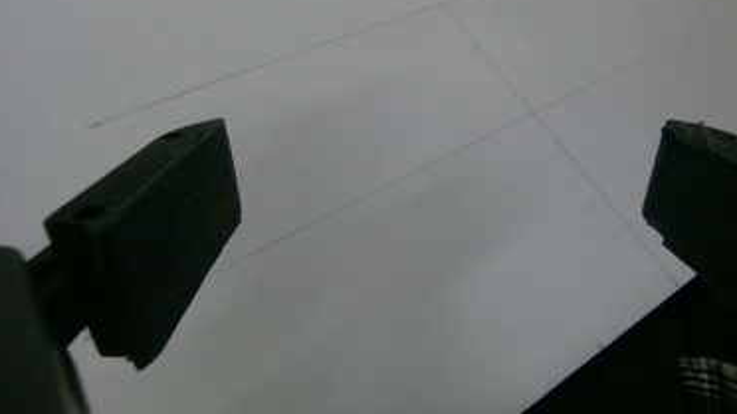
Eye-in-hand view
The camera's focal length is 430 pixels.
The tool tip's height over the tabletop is 0.09 meters.
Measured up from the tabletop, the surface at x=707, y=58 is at 0.00 meters.
